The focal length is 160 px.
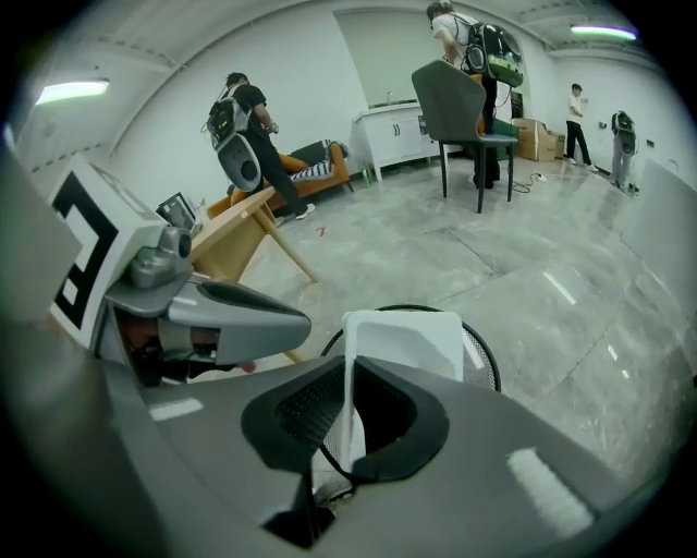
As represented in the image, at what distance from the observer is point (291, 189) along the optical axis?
4.414ft

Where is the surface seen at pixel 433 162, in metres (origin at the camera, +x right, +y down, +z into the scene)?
(1.132, -1.572, 1.855)

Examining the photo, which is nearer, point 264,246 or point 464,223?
point 464,223

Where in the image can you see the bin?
[482, 355]

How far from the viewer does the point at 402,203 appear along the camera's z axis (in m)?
1.123

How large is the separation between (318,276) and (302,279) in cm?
9.2

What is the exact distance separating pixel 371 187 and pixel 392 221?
885 millimetres

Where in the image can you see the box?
[404, 339]

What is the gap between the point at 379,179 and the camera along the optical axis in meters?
1.725

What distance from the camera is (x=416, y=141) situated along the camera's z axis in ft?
4.823

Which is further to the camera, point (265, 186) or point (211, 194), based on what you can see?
point (211, 194)

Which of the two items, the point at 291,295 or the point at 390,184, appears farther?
the point at 390,184

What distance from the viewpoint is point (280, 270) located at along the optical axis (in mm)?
936

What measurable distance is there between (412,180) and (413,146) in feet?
1.679

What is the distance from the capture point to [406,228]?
0.865 m

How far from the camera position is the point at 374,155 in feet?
5.089

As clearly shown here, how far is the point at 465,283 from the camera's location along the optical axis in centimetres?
51.5

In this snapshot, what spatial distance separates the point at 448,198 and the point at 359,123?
1.358 m

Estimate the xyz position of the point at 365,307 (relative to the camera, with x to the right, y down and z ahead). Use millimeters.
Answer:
(50, 108, 578)
